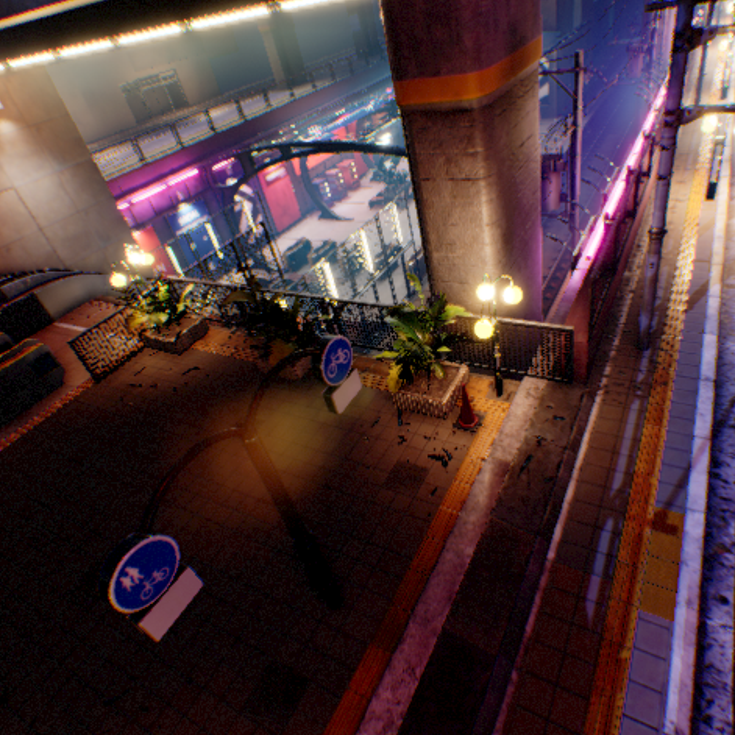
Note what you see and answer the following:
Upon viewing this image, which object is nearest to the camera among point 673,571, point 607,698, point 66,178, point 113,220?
point 607,698

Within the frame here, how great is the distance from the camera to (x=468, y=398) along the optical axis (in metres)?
8.82

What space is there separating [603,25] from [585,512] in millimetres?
79509

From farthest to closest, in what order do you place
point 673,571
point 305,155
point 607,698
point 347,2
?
point 347,2 → point 305,155 → point 673,571 → point 607,698

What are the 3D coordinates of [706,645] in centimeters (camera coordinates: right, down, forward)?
(382, 312, 541)

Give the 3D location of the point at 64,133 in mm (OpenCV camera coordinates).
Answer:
(-10717, -8385, 18584)

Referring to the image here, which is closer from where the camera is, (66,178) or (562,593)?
(562,593)

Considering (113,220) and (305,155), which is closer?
(113,220)

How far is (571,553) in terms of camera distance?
6406 millimetres

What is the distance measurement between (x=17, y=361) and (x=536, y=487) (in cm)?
1099

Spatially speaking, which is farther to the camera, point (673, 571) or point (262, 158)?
point (262, 158)

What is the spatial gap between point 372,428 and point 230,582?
126 inches

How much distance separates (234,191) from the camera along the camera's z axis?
27.5 meters

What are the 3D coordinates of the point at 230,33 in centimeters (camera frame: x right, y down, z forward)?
(-1409, -3476, 5223)

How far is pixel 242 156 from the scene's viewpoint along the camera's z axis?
25.6m

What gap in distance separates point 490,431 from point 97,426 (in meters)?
7.94

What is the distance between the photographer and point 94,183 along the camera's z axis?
19720 mm

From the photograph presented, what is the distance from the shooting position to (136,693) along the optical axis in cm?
630

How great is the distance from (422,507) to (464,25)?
262 inches

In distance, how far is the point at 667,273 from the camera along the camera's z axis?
10.7 metres

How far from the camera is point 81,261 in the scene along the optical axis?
1989 cm

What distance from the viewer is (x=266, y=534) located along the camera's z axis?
25.0 ft

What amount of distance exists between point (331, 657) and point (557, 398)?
5.22m
